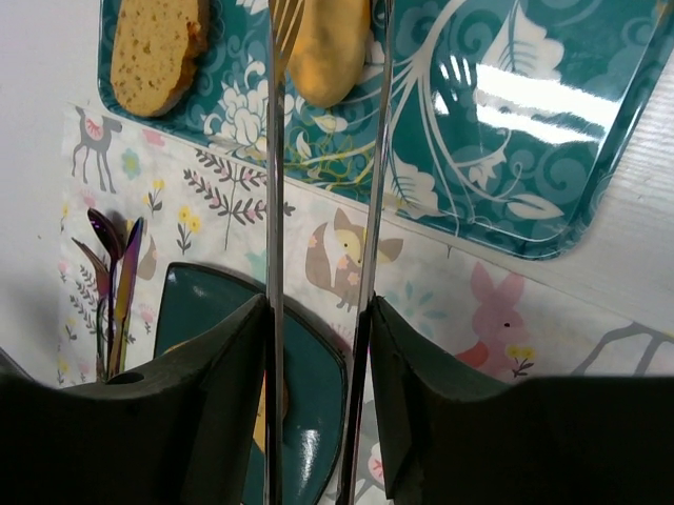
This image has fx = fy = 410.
Which is the far one, pixel (129, 68) or pixel (97, 303)?
That would be pixel (97, 303).

For the log: distance between pixel (129, 68) and pixel (343, 144)?
About 7.1in, straight-line.

Next: pixel (534, 458) or pixel (343, 144), which is closer to the camera?
It's pixel (534, 458).

What is the depth value of pixel (18, 115)?
17.4in or so.

What's the depth of pixel (648, 330) in this frame?
Close to 7.7in.

Camera distance of pixel (172, 251)?
Roughly 14.0in from the viewpoint.

